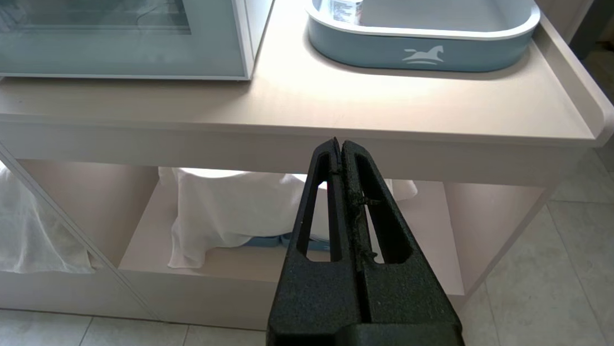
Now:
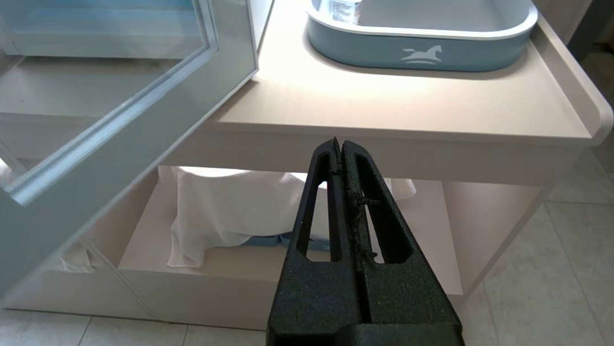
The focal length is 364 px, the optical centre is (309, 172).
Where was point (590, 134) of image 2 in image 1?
[593, 135]
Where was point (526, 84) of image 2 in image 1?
[529, 84]
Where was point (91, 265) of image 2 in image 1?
[91, 266]
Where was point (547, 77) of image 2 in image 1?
[549, 77]
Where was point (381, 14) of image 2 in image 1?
[383, 14]
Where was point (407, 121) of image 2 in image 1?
[408, 122]
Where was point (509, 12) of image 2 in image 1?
[511, 12]
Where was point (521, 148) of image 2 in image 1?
[523, 149]
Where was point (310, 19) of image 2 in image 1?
[311, 19]
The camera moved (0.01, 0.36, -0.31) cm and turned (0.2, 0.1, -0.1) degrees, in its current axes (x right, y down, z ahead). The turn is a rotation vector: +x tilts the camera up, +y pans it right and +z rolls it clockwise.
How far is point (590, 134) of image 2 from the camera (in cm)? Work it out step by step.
In image 1: (593, 135)
Lens distortion: small
Without the rotation = (593, 135) rotated by (-0.2, -0.1, 0.1) degrees = (592, 137)
Shift in y = 137 − 134 = 3 px, too small to triangulate
Estimated depth ≈ 43.9 cm
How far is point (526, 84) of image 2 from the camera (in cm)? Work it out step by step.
In image 1: (529, 84)
Lens distortion: small
Without the rotation = (529, 84) rotated by (-0.2, -0.1, 0.1) degrees = (528, 86)
Shift in x = 528 − 526 = 2 px, too small to triangulate
Estimated depth ≈ 50.4 cm
